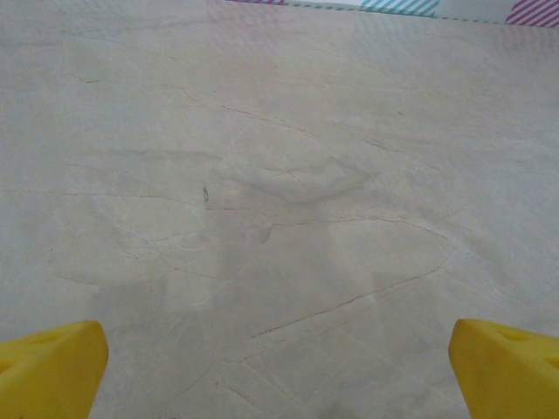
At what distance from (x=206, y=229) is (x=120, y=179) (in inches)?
2.36

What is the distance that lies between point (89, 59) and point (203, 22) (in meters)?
0.112

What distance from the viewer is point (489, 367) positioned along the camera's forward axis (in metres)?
0.078

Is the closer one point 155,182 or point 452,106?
point 155,182

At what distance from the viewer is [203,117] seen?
0.232 meters

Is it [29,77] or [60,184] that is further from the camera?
[29,77]

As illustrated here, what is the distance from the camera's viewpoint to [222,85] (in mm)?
256

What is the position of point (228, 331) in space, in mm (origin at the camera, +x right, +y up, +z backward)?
(-20, -51, -145)

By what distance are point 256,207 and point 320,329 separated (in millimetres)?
73

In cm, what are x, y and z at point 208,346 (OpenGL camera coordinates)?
(-2.7, -5.6, -14.1)

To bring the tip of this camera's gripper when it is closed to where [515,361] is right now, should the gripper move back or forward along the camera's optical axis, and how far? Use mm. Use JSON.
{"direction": "back", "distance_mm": 23}

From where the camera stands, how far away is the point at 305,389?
0.439 ft

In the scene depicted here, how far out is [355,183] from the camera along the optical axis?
0.673ft

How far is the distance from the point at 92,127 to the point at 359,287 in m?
0.188

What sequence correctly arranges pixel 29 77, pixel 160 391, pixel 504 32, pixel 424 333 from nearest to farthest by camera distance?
1. pixel 160 391
2. pixel 424 333
3. pixel 29 77
4. pixel 504 32

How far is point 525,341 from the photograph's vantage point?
0.075m

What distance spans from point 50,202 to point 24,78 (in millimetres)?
125

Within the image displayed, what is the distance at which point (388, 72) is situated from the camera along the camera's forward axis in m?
0.291

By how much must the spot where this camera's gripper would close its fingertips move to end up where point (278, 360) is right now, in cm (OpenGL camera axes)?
(0.1, -2.6, -4.7)

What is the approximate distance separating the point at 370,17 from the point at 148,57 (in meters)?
0.234

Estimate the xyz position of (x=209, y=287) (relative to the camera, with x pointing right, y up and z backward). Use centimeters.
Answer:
(-3.0, -3.5, -15.6)

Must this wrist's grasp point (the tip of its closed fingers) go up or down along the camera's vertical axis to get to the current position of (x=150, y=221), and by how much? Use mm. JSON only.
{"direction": "up", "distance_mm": 30}

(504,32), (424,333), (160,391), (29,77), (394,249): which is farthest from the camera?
(504,32)

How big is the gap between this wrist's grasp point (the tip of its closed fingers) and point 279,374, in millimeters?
53

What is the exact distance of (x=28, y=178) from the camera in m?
0.186

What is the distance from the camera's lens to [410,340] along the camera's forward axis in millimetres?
150

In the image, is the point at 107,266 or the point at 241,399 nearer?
the point at 241,399
